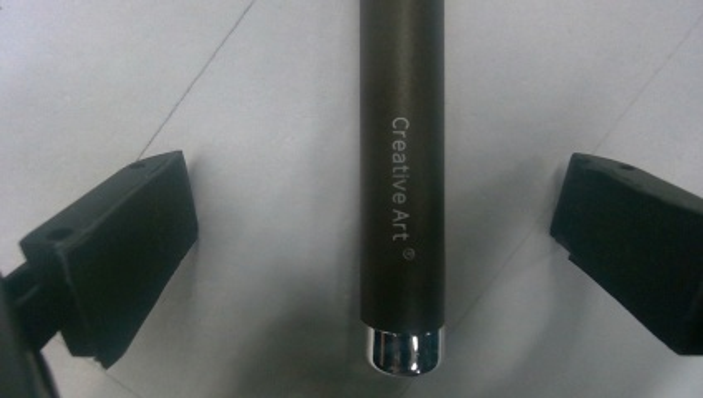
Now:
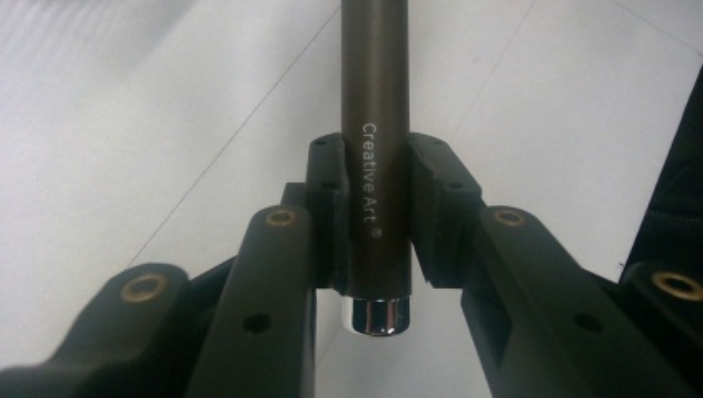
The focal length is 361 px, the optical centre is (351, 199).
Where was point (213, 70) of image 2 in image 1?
out of view
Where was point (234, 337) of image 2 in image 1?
on the gripper
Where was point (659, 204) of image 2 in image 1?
out of view
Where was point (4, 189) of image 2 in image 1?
out of view
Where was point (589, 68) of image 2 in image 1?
out of view
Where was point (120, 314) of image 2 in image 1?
on the gripper
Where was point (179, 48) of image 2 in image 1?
out of view
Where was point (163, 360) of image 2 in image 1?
on the gripper
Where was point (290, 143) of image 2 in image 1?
[349, 37]
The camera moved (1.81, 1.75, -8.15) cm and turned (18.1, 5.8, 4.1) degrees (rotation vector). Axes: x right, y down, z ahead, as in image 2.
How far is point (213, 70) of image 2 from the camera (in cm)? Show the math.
Same point in image 1: out of view, so can't triangulate
Depth by eye ≈ 18.5 cm
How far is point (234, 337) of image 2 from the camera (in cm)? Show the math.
Same point in image 1: it moves with the camera, so can't triangulate
Depth by eye ≈ 5.1 cm
